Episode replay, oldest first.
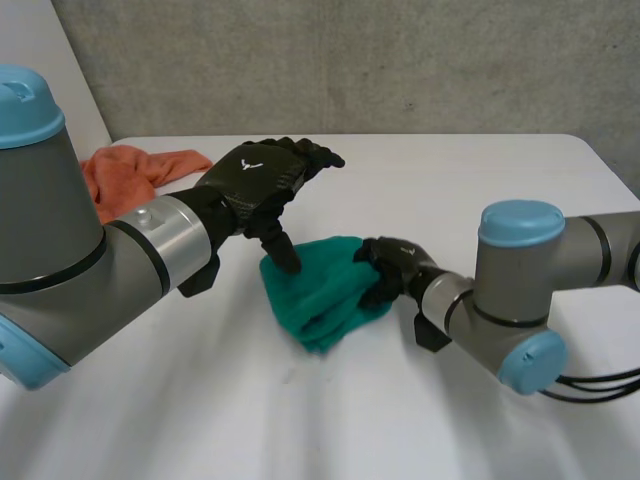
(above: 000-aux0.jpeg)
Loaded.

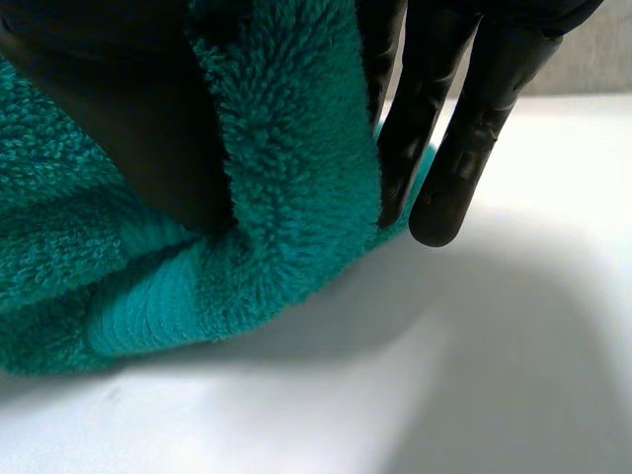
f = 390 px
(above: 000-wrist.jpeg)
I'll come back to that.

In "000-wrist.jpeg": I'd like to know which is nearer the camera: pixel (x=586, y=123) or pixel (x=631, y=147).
pixel (x=631, y=147)
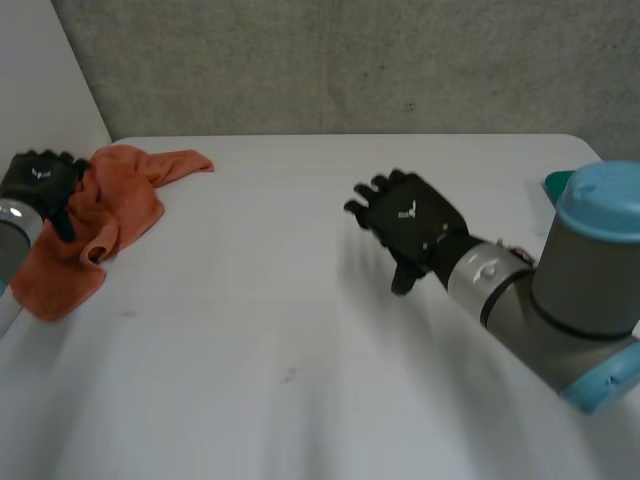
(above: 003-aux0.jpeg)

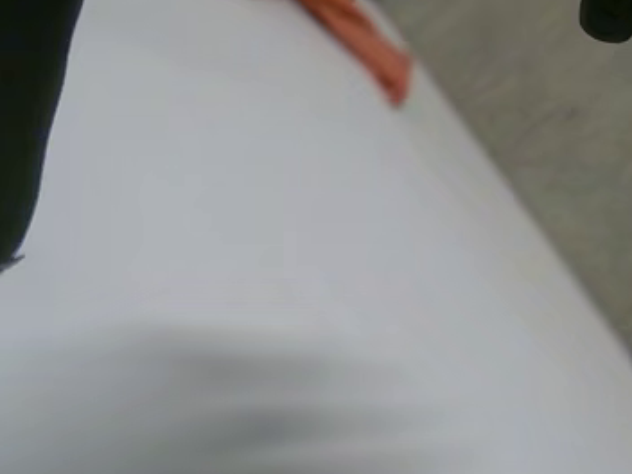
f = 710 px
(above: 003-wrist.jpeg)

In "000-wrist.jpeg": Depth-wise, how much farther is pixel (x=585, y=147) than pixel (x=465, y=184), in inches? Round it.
~6 inches
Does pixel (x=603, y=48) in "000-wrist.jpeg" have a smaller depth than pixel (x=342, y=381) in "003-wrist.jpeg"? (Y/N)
N
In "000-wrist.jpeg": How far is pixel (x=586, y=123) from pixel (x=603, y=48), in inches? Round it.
~9 inches
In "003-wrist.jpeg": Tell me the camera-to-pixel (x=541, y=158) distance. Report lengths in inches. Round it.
~28 inches
